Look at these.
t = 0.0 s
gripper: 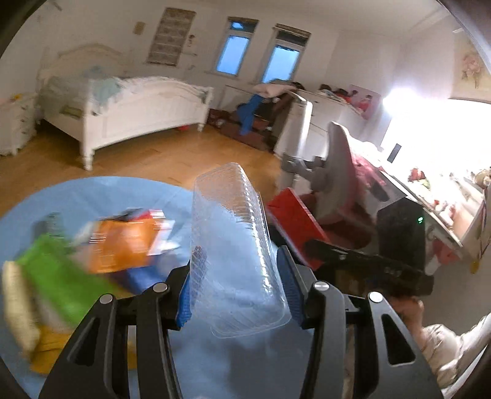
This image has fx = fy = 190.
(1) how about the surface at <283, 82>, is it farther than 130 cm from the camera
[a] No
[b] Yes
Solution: [b]
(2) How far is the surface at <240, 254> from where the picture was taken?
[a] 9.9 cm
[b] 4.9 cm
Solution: [a]
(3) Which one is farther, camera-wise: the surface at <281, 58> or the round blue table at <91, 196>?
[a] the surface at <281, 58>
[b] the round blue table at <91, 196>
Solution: [a]
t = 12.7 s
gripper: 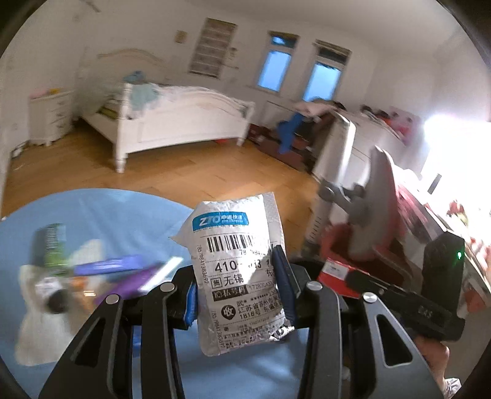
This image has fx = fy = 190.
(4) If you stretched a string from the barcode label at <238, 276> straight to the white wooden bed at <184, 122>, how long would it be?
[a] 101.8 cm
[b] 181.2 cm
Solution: [b]
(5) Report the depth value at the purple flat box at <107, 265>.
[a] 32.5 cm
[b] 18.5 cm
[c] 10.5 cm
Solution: [b]
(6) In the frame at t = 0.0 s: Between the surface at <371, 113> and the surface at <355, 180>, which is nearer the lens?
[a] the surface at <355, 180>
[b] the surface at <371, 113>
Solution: [a]
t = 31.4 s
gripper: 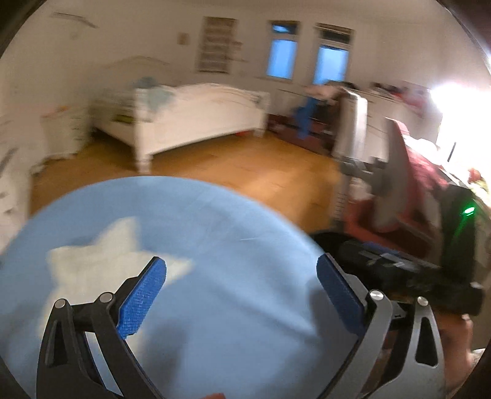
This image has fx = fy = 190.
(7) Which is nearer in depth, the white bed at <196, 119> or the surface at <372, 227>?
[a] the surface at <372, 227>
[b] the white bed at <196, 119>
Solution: [a]
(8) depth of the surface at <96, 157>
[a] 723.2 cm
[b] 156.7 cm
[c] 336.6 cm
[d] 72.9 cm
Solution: [b]
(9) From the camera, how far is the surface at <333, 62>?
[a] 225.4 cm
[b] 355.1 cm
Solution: [a]
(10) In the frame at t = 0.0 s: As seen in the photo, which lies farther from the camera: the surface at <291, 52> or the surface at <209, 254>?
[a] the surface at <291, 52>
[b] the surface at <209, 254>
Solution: [a]
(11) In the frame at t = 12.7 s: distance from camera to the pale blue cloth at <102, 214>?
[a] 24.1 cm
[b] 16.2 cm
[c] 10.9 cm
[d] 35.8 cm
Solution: [a]
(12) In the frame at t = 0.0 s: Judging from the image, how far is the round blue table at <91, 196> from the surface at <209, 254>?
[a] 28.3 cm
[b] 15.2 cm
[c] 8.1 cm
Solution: [a]
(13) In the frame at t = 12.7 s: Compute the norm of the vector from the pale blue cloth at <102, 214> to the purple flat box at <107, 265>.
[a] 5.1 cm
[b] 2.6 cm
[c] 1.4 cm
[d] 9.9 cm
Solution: [d]
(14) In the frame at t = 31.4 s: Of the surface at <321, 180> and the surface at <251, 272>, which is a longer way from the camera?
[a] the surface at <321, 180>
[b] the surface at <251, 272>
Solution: [a]
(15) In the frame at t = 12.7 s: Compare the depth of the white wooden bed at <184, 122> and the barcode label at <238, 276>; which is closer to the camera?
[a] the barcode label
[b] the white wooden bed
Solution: [a]
